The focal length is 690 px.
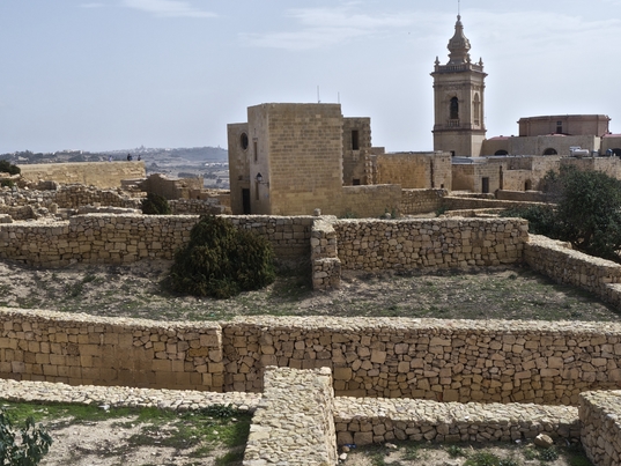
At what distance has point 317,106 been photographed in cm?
2220

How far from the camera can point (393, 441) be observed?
685 cm

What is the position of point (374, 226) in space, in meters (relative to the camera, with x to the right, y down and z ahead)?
(1.26, -0.14, 13.51)

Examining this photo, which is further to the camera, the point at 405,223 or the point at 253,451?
the point at 405,223

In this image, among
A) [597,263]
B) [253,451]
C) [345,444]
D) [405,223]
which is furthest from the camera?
[405,223]

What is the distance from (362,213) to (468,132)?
35.0 meters

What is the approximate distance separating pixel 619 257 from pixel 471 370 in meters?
10.1

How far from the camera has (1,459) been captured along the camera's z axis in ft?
18.1

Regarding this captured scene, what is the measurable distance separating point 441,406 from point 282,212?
15996 mm

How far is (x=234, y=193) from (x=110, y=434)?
834 inches

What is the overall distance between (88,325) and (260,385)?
8.19 ft

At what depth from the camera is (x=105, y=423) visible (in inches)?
265

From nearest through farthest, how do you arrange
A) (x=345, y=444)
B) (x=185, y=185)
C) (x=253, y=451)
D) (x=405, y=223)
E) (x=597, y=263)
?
(x=253, y=451), (x=345, y=444), (x=597, y=263), (x=405, y=223), (x=185, y=185)

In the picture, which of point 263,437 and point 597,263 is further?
point 597,263

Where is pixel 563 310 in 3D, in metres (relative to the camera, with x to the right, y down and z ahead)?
(3.88, 1.19, 10.33)

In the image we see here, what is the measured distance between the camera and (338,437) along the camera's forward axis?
22.5ft

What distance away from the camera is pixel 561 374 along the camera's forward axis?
8.49 m

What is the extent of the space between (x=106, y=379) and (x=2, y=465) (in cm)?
393

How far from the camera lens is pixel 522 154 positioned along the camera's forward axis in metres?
55.9

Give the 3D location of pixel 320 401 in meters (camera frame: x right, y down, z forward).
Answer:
(0.10, 1.62, 6.53)

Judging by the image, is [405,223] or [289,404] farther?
[405,223]

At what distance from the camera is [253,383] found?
9.23m

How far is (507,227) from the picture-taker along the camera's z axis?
44.4ft
